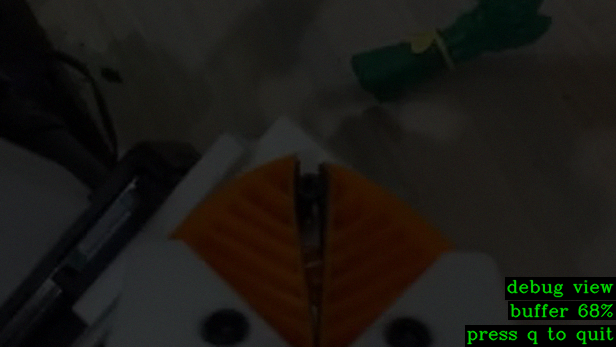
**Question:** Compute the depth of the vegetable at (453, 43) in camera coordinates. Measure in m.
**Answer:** 0.334 metres.

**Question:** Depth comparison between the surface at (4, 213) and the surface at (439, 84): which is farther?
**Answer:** The surface at (439, 84).

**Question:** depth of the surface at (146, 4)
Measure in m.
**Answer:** 0.394 metres.

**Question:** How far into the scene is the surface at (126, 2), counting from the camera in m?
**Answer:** 0.396 metres.

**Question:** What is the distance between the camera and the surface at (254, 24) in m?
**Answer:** 0.380 metres.

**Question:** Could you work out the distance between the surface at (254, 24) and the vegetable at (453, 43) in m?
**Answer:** 0.114 metres.

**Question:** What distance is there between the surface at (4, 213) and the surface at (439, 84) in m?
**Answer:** 0.244 metres.

